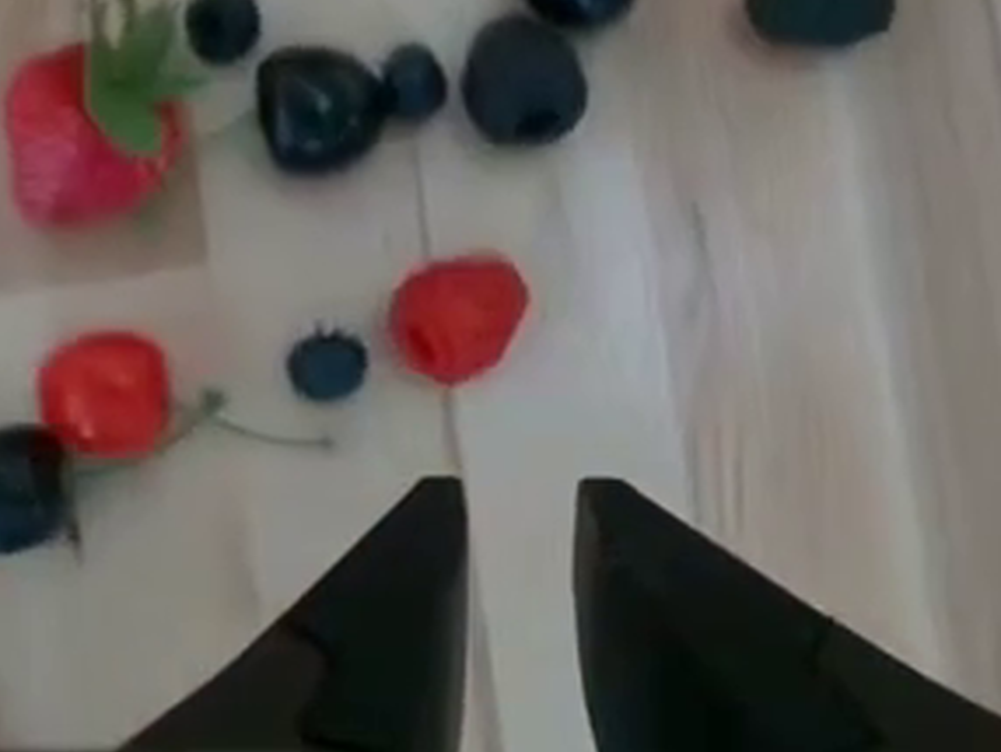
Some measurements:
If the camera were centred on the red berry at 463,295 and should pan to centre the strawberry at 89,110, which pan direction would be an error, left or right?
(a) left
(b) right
(b)
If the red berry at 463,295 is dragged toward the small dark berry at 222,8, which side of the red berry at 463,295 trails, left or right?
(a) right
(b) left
(a)
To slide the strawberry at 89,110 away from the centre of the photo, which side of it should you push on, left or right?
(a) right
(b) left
(a)
